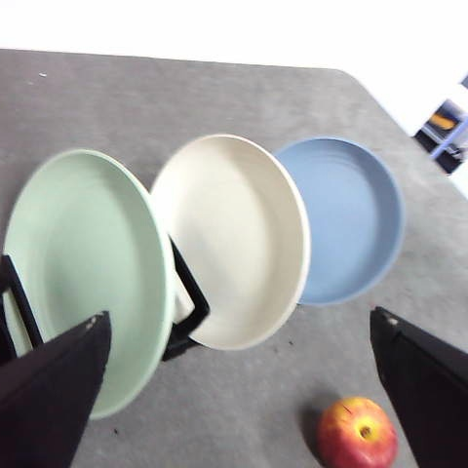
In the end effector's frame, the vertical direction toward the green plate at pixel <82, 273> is down.
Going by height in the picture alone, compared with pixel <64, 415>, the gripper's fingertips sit higher.
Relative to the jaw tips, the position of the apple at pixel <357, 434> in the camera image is lower.
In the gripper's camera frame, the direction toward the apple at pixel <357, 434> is down.
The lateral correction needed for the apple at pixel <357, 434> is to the right.
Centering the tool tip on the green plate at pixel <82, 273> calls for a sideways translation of 131 mm to the left.
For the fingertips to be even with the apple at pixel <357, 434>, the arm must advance 205 mm.
